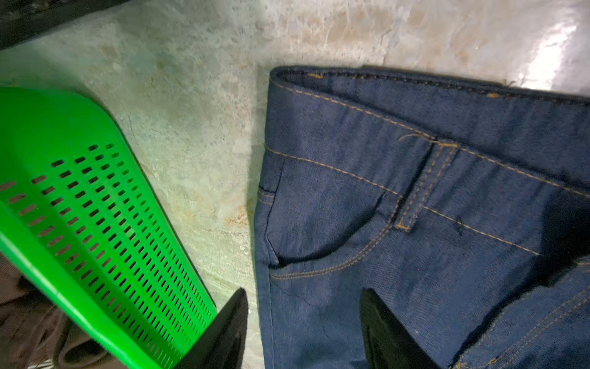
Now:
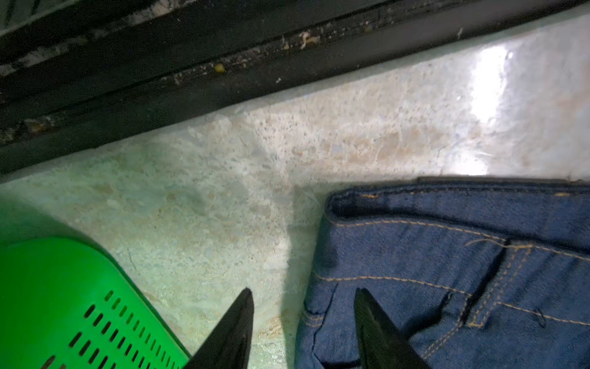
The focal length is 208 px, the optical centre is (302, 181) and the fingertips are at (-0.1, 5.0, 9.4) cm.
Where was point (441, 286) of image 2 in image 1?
[376, 184]
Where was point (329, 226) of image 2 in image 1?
[273, 88]
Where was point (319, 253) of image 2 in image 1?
[267, 120]
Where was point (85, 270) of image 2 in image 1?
[93, 119]
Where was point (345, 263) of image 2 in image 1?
[289, 137]
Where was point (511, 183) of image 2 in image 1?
[446, 78]
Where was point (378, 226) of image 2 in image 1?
[317, 101]
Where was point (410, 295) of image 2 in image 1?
[351, 193]
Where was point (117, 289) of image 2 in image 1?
[117, 145]
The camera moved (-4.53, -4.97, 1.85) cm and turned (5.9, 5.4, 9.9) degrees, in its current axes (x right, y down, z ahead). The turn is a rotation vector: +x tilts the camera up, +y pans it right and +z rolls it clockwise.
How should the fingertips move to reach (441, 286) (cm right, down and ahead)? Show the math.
In image 1: (376, 184)
Lens distortion: small
Corrected for the turn = (376, 184) rotated by (-5.9, -5.4, -9.9) degrees = (356, 194)
Shift in y = 194 - 286 = -92 px
Pixels from centre = 194 - 181 = 13 px
Depth = (focal length * move down - pixels from centre * move ahead) / shift = (208 * (-4.97) - 13 * 1.85) / (-92) = (-1033.76 - 24.05) / (-92) = -1057.81 / (-92) = 11.5 cm
Right of the camera ~ 7.7 cm
Down from the camera ~ 5.4 cm
Offset = (right, down, depth) - fingertips = (7.7, 5.4, 11.5) - (-0.1, 5.0, 9.4) = (7.8, 0.4, 2.1) cm
Between the fingers? no
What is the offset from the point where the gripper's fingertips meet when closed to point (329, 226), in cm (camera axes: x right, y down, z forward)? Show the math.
In image 1: (273, 88)
Lens distortion: small, but non-square pixels can throw off triangulation
Depth by eye ~ 10.2 cm
Right of the camera ~ 1.3 cm
Down from the camera ~ 2.0 cm
Offset = (right, down, depth) - fingertips = (1.3, 2.0, 10.2) - (-0.1, 5.0, 9.4) = (1.4, -3.0, 0.8) cm
Between the fingers? no
